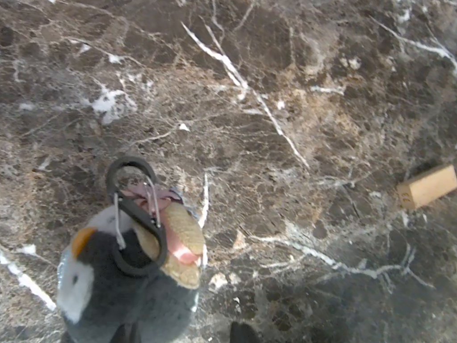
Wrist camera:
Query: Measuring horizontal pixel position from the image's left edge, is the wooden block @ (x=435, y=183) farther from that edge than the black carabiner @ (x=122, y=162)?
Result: yes
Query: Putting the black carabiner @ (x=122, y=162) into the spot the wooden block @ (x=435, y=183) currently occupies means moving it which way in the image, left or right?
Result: right
